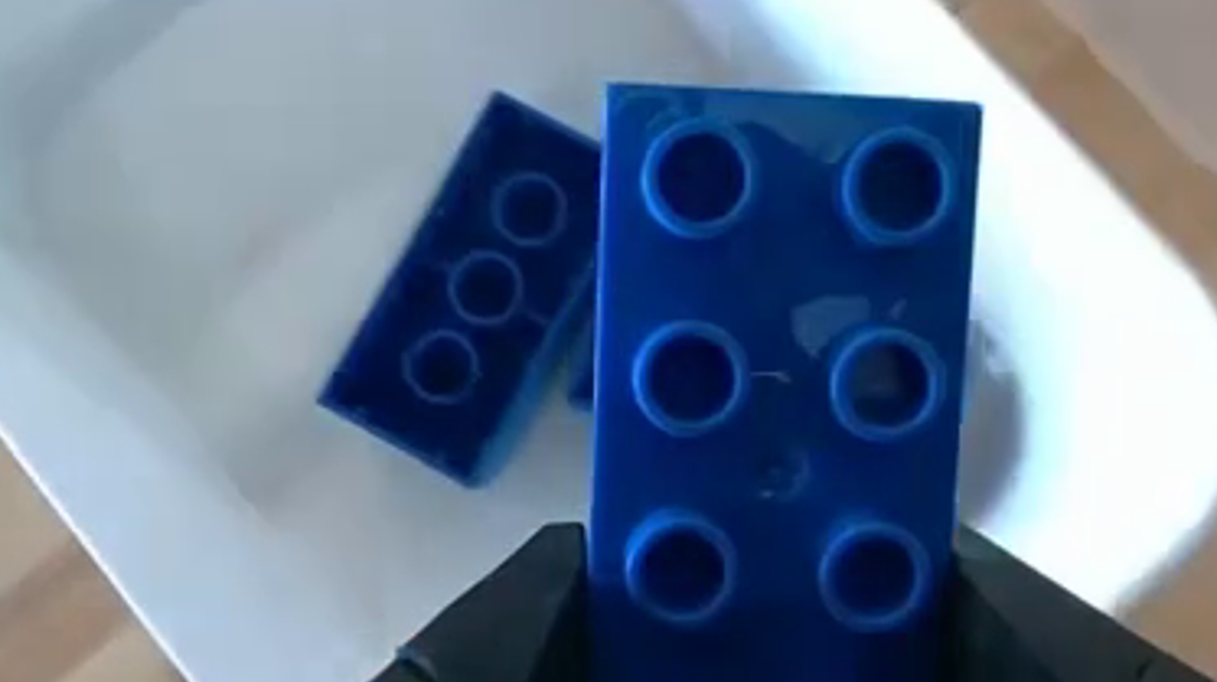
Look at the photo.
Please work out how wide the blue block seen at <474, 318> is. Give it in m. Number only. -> 0.033
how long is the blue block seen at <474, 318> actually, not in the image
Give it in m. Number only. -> 0.063
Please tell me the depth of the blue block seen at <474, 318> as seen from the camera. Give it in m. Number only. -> 0.186
